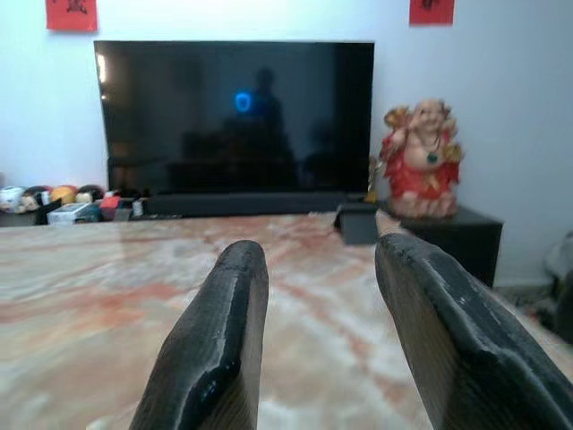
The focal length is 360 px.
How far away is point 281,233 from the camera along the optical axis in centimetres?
69.8

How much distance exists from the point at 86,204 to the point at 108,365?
4.022 feet

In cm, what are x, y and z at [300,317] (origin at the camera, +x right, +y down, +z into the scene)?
(1.5, 11.3, 39.0)

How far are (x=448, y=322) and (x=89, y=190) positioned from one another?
67.91 inches

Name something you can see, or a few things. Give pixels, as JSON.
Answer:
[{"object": "TV", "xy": [233, 126]}]

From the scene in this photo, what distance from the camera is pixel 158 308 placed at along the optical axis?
41.6cm

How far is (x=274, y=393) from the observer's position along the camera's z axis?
0.28m

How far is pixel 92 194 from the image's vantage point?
1535 millimetres

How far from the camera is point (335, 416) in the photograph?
0.26 m

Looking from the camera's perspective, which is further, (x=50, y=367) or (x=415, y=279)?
(x=50, y=367)

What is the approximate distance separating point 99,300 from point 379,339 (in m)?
0.33

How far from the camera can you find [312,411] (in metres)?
0.27

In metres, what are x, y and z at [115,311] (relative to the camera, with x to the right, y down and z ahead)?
(-0.194, 0.112, 0.412)

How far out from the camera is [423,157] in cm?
139.4

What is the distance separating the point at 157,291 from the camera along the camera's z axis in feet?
1.50

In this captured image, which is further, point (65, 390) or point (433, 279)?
point (65, 390)

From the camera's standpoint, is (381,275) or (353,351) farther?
(353,351)

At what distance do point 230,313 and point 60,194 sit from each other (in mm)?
1729
